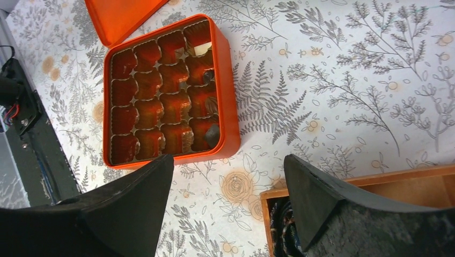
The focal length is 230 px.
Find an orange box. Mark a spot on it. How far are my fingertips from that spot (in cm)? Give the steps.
Where the fingertips would meet: pixel (228, 159), depth ≈ 14.9 cm
Orange box: pixel (179, 68), depth ≈ 33.2 cm
Ahead = object depth − fingertip depth = 33.2 − 14.9 = 18.3 cm
Right of the fingertips ≈ -7.1 cm
Down from the fingertips ≈ -10.9 cm
Straight-line distance = √(ahead² + right² + down²) = √(18.3² + (-7.1)² + (-10.9)²) = 22.5 cm
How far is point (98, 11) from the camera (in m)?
0.467
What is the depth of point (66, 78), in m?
0.475
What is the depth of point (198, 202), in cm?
32.2
